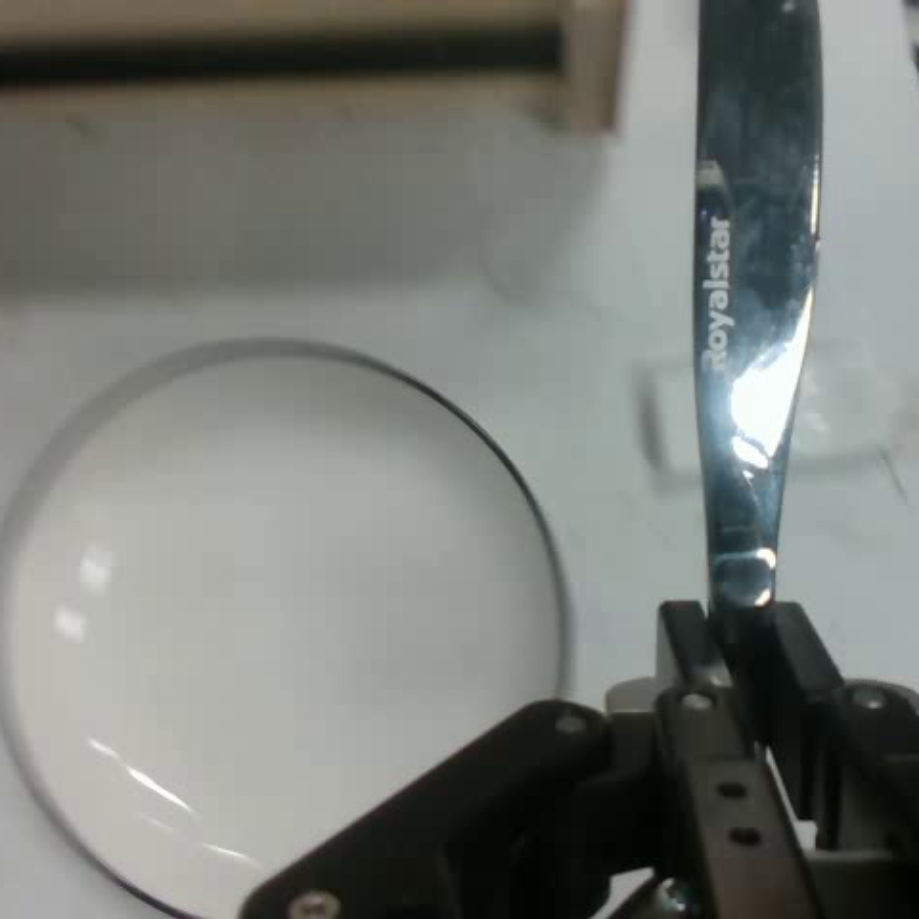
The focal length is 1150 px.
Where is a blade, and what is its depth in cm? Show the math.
Location: (755, 286)
Edges: (695, 302), (812, 303)
Span in the image = √((812 - 695)² + (303 - 302)²) = 117 px
Real span ≈ 1.7 cm
Depth = focal length × real span / span in the image = 1150 × 1.7 / 117 = 16.7 cm
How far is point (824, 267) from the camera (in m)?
0.38
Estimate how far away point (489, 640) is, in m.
0.38
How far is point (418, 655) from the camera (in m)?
0.38
